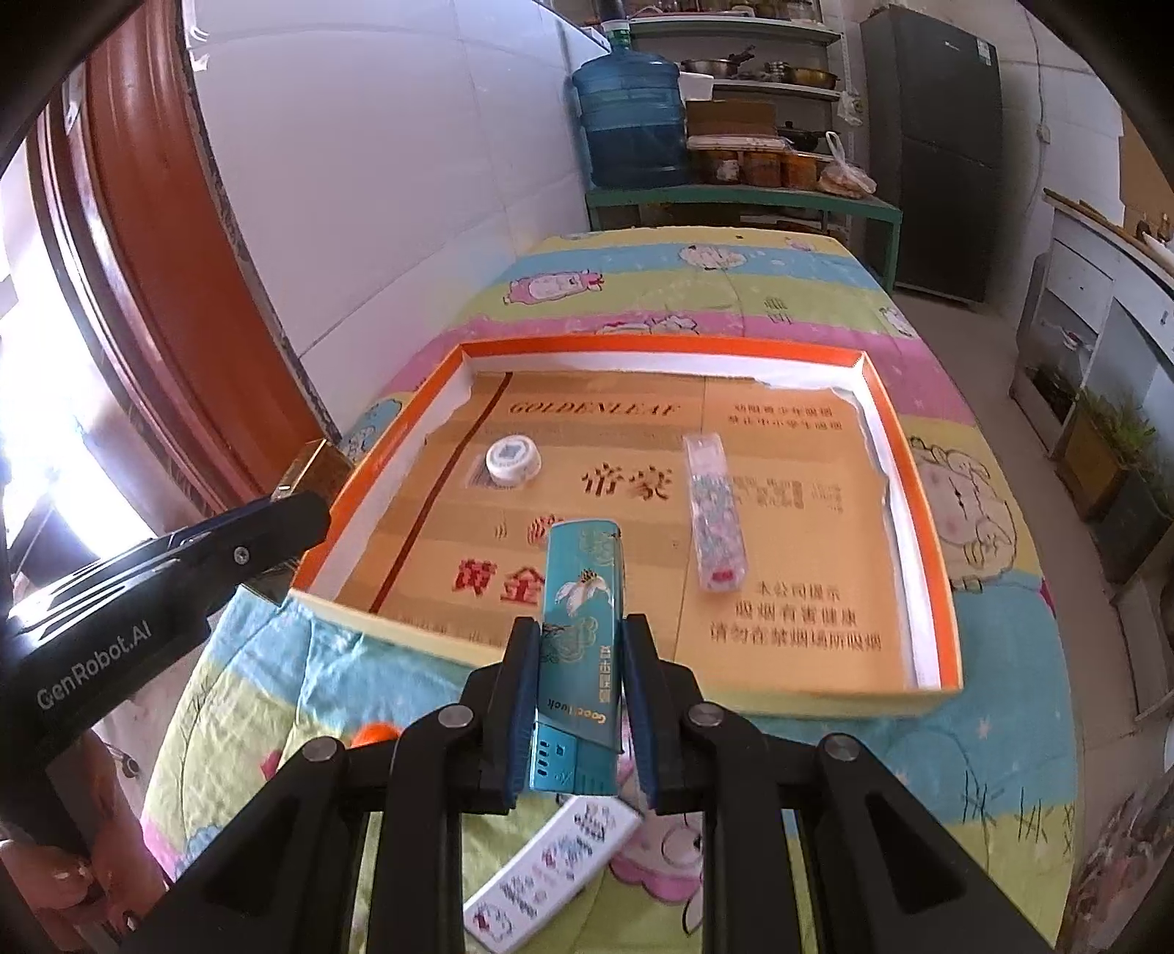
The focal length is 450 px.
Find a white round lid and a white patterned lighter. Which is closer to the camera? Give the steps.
White round lid: pixel (512, 459), depth ≈ 24.6 cm
White patterned lighter: pixel (550, 866), depth ≈ 11.8 cm
Comparison: 11.8 < 24.6
Closer: white patterned lighter
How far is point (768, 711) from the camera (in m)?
0.143
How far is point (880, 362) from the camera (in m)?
0.291
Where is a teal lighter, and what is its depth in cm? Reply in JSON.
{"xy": [580, 646], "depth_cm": 11.4}
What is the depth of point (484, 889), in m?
0.115
